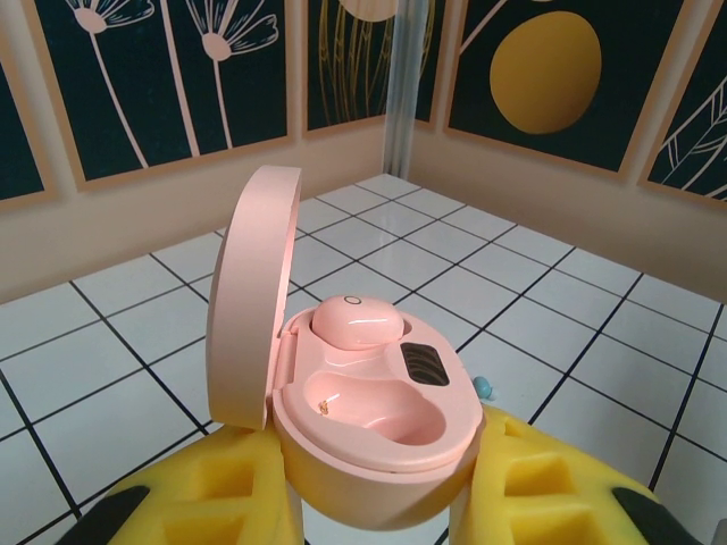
Input: If you faced the camera, which of your ears, right or left, would be nearer to the lid?
Output: Right.
Input: If the camera were focused on the seated pink earbud near (349, 323), would switching to the lid mean focusing nearer?
Output: Yes.
Input: If someone accidentally deleted half the image and the lid vanished, which half went, right or left?
Output: Left.
Input: If the seated pink earbud near (349, 323) were moved to exactly where the lid is, would it look bigger in the photo?
Output: Yes.
